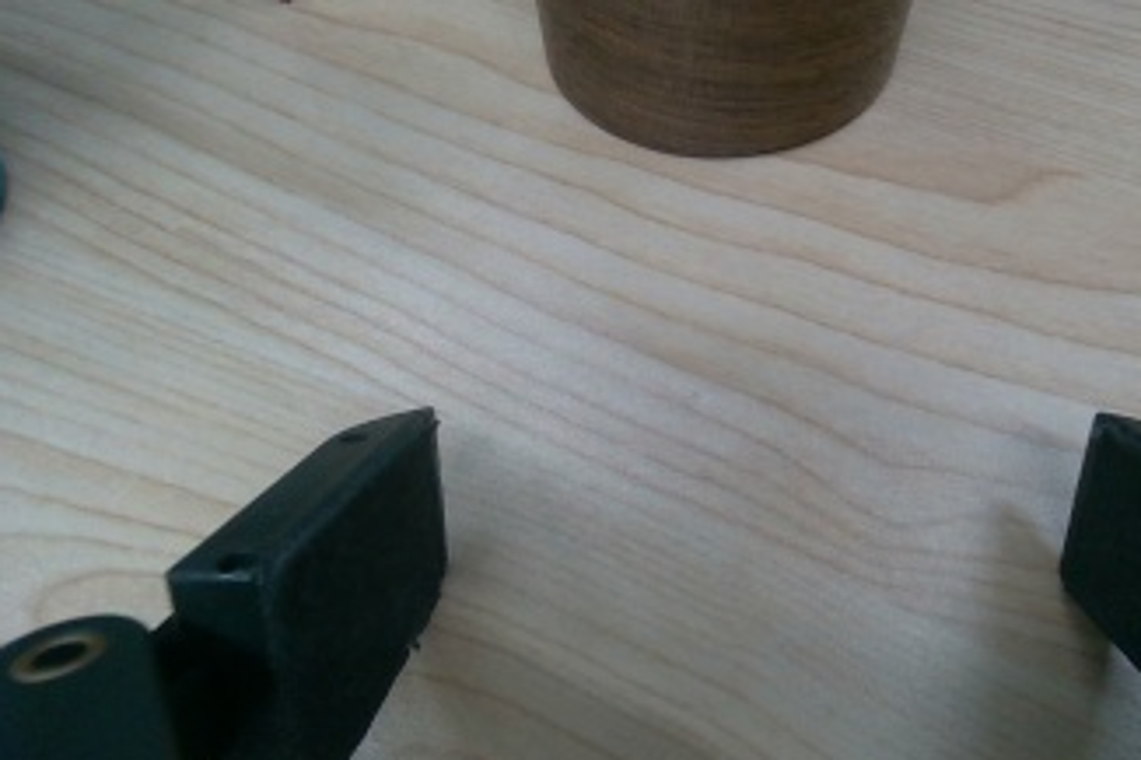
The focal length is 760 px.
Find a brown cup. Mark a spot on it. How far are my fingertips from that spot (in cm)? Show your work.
Where the fingertips would meet: pixel (738, 464), depth: about 11.2 cm
Brown cup: pixel (708, 78), depth: about 12.1 cm
Ahead = object depth - fingertip depth = 12.1 - 11.2 = 0.9 cm
Right of the fingertips: about -0.4 cm
Down from the fingertips: about -6.1 cm
Distance = sqrt(ahead^2 + right^2 + down^2) = sqrt(0.9^2 + (-0.4)^2 + (-6.1)^2) = 6.2 cm
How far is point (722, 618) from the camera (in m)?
0.10
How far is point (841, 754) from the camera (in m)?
0.09
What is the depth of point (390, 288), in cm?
12.4
